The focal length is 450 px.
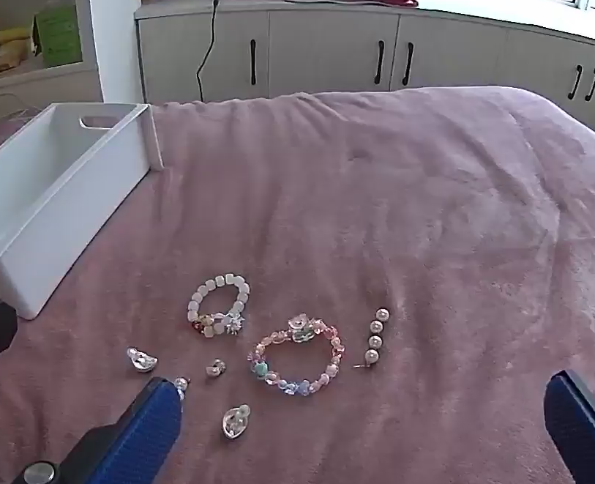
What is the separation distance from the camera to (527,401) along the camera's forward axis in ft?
0.986

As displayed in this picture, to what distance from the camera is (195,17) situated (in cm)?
104.9

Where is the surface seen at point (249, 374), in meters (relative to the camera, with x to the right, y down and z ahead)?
(-0.043, 0.111, 0.367)

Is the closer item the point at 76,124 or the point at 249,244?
the point at 249,244

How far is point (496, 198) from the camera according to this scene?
51.9cm

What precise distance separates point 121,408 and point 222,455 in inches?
3.87

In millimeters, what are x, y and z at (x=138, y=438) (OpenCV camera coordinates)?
(-39, 46, 95)

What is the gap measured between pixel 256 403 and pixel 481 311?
0.729 ft

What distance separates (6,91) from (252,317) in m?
0.799

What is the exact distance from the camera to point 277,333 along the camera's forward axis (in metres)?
0.389

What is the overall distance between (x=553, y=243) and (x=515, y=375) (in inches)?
8.02

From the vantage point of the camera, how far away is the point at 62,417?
32.6cm

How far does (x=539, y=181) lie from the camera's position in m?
0.536

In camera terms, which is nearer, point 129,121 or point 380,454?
point 380,454

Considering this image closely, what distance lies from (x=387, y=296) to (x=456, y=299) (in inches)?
2.65

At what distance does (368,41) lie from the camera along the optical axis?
1.139 m

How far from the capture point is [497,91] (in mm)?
744

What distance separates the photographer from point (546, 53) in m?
1.170

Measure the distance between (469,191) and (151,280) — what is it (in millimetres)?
391

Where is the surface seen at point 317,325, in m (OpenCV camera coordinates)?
(0.017, 0.074, 0.394)

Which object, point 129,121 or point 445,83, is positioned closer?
point 129,121

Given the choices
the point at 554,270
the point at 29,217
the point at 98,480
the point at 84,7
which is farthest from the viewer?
the point at 84,7

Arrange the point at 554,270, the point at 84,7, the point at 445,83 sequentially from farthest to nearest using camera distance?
the point at 445,83, the point at 84,7, the point at 554,270
